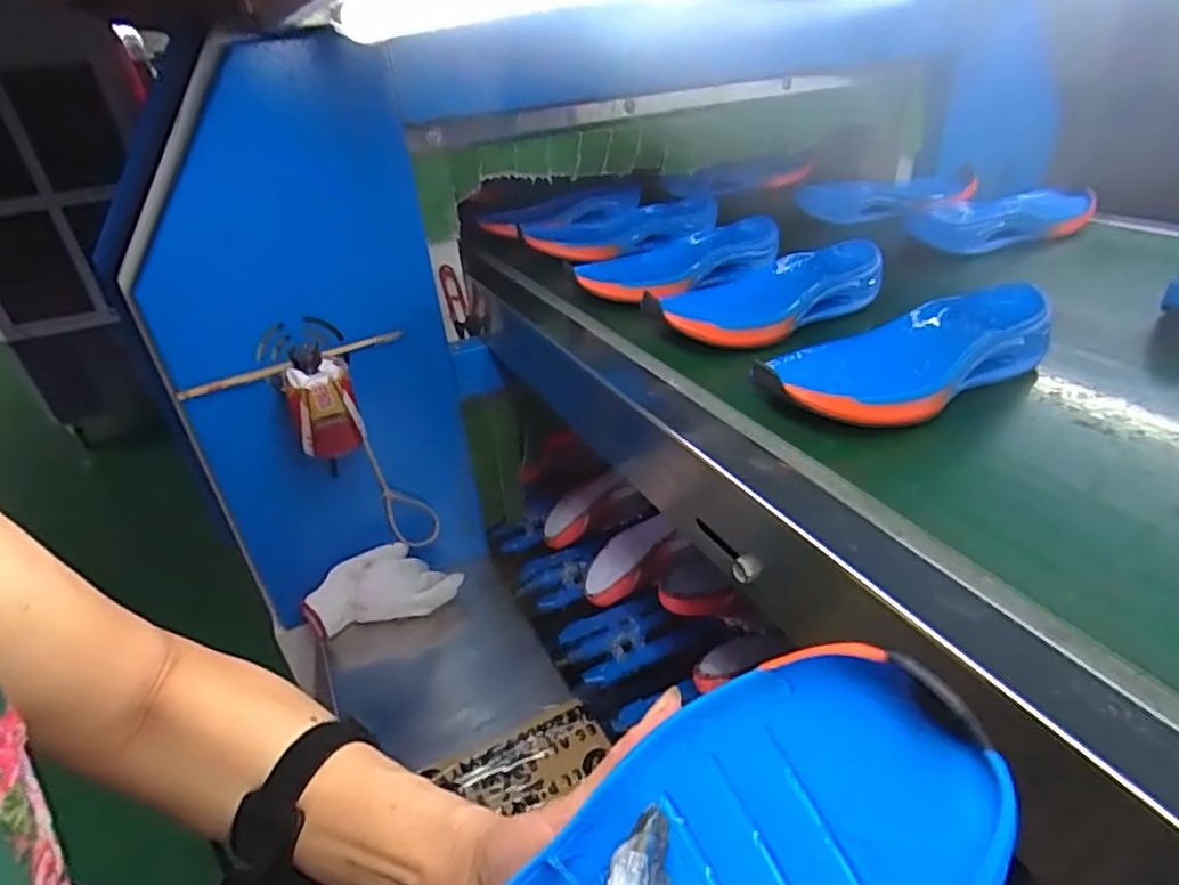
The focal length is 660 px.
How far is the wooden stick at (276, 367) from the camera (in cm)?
70.7
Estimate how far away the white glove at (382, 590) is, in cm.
82.7
